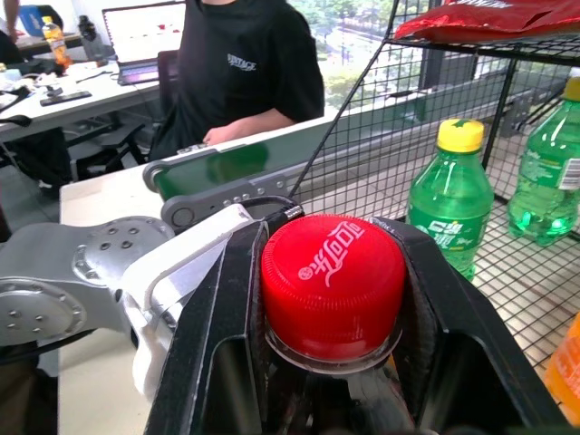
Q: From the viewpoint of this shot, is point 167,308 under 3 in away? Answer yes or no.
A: no
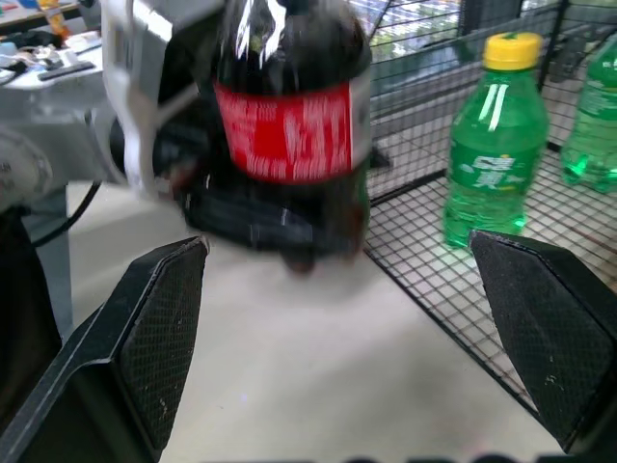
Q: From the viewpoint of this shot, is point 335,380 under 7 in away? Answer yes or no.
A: no
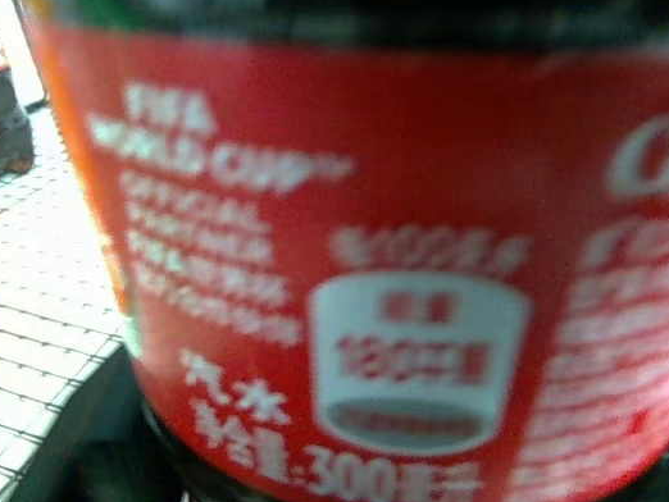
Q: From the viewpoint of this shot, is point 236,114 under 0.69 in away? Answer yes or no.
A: no
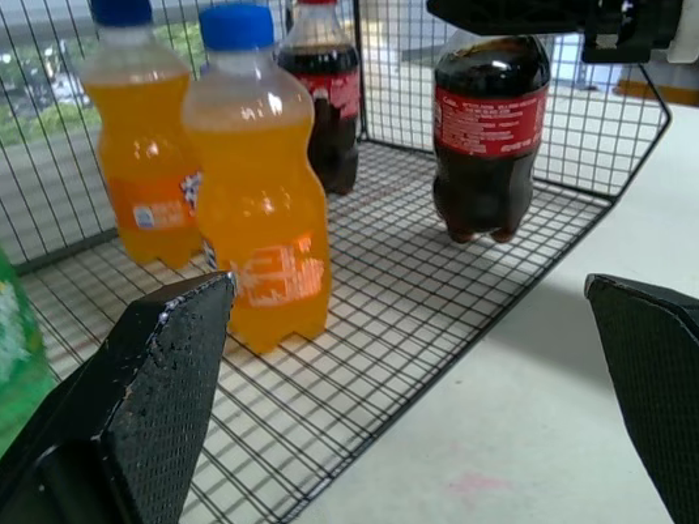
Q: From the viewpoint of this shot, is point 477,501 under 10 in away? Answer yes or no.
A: yes
